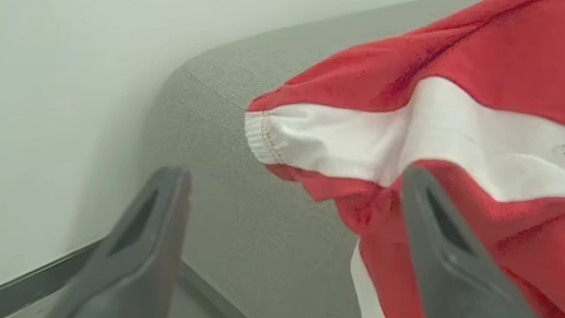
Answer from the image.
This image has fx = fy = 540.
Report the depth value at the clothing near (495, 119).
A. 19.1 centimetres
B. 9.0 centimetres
A
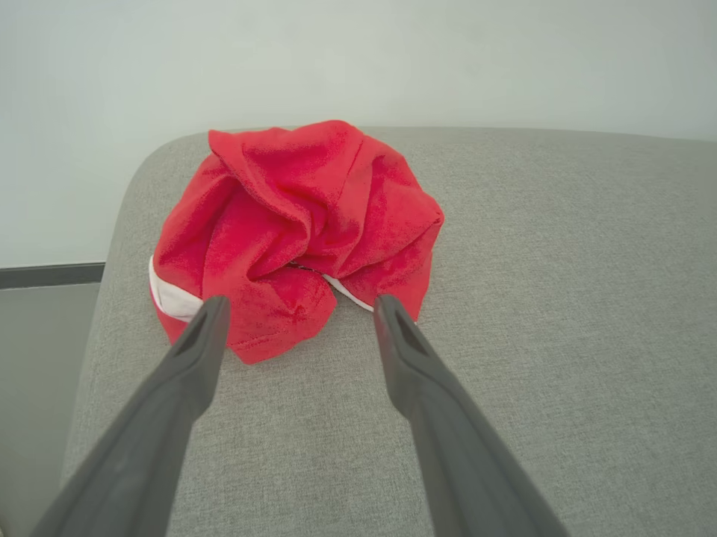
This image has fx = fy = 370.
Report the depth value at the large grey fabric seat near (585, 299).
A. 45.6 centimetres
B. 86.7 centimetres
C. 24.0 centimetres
C
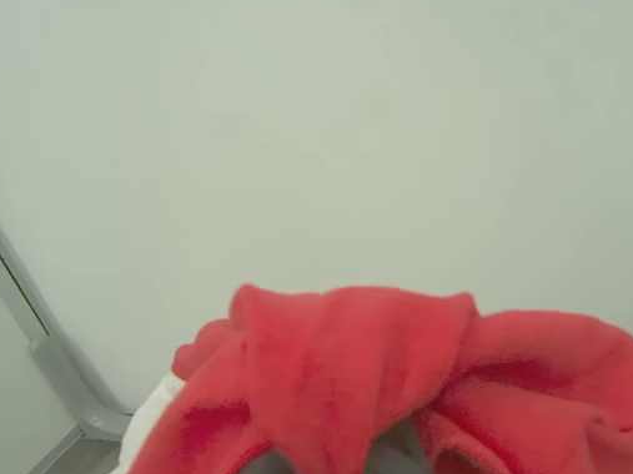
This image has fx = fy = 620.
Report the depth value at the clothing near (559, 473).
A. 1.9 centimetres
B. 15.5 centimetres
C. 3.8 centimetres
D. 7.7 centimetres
D
